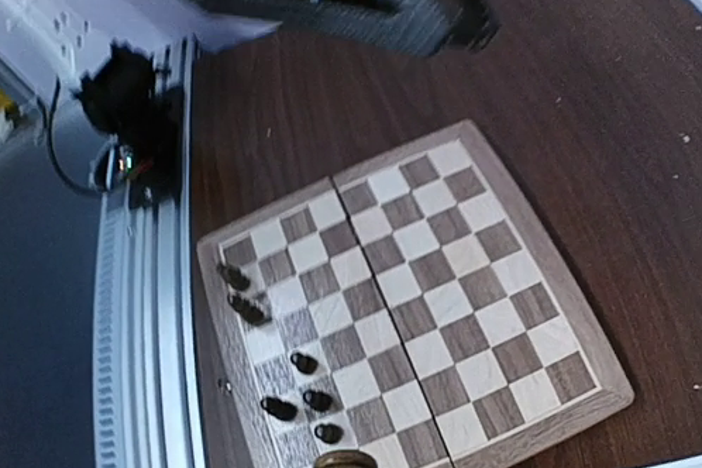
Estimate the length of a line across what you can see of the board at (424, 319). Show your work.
Actual span ≈ 28.3 cm
Edge pixels: (236, 403), (561, 259)
Span in the image = √((561 - 236)² + (403 - 259)²) = 355 px
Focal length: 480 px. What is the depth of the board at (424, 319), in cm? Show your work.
Depth = focal length × actual span / span in the image = 480 × 28.3 / 355 = 38.3 cm
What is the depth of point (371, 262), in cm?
38.9
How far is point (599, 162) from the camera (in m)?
0.40
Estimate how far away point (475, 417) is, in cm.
32.3
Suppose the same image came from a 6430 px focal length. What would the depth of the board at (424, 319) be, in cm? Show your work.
Depth = focal length × actual span / span in the image = 6430 × 28.3 / 355 = 512.6 cm
